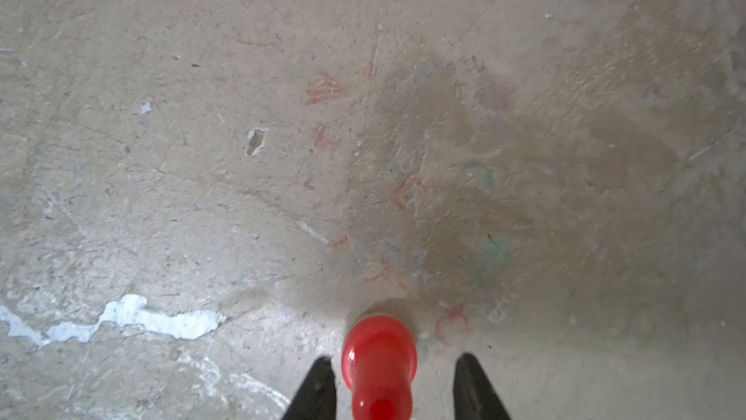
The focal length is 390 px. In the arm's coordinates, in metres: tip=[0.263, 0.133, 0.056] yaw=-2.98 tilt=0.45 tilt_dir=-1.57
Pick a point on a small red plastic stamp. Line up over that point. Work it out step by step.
Small red plastic stamp: pixel (380, 375)
Where the gripper would land: (385, 301)
Gap right in the picture ≈ -0.003 m
Gap up in the picture ≈ -0.010 m
Picture right, in the arm's axes = (cos(yaw), sin(yaw)) = (cos(-2.98), sin(-2.98)) = (-0.987, -0.161)
Picture up, in the arm's axes = (-sin(yaw), cos(yaw)) = (0.161, -0.987)
Move = gap right * picture right + gap up * picture up = -0.003 * (-0.987, -0.161) + (-0.010) * (0.161, -0.987) = (0.001, 0.010) m
New position = tip + move = (0.263, 0.133) + (0.001, 0.010) = (0.264, 0.143) m
Distance to move = sqrt(0.001^2 + 0.010^2) = 0.010 m
Lined up already (within 0.02 m)? 0.010 < 0.02, so yes
